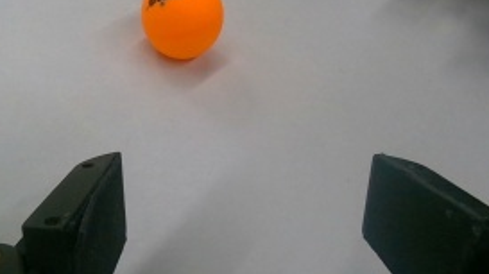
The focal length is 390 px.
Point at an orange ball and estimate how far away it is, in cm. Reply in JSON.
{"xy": [181, 9], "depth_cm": 17.2}
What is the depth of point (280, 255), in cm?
15.2
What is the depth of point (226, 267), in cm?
14.4
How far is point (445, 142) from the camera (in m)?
0.21
